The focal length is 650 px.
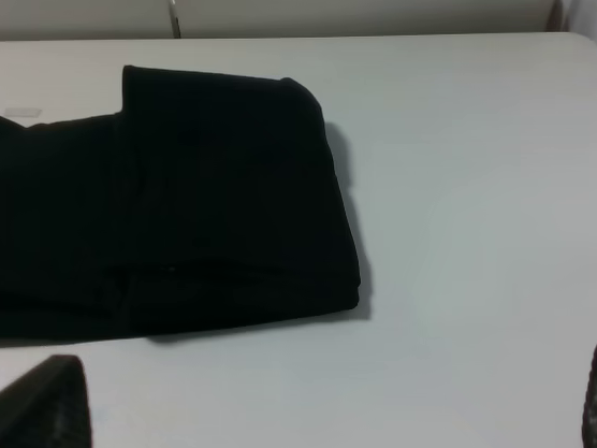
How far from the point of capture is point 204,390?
1.343 ft

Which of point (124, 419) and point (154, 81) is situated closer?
point (124, 419)

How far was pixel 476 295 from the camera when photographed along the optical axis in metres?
0.45

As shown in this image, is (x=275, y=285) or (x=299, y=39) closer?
(x=275, y=285)

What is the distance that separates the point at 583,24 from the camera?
2.233 ft

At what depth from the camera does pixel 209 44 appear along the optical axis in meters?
0.66

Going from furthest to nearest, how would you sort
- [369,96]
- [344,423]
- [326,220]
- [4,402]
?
[369,96] > [326,220] > [344,423] > [4,402]

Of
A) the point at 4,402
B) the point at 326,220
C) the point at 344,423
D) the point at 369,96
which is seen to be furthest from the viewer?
the point at 369,96

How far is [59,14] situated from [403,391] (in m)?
0.51

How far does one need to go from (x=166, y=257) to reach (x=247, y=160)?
10.6cm

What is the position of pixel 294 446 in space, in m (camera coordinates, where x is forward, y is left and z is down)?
(0.384, 0.002, 0.130)

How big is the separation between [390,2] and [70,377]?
62.0 centimetres

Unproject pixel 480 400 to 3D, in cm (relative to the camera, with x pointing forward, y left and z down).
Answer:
(40.0, -11.2, 10.8)

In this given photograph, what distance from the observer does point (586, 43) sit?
0.65 meters

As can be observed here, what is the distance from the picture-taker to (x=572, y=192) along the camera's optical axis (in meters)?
0.52

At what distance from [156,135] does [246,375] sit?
203 millimetres

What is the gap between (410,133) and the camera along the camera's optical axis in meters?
0.57

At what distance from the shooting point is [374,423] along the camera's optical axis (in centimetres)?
39.2

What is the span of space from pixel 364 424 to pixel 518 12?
1.591 ft

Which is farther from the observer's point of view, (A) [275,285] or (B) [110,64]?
(B) [110,64]

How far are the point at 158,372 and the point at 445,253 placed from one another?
0.22 meters

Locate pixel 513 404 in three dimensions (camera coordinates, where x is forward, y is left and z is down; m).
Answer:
(0.398, -0.131, 0.110)

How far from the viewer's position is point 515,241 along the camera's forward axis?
485 mm
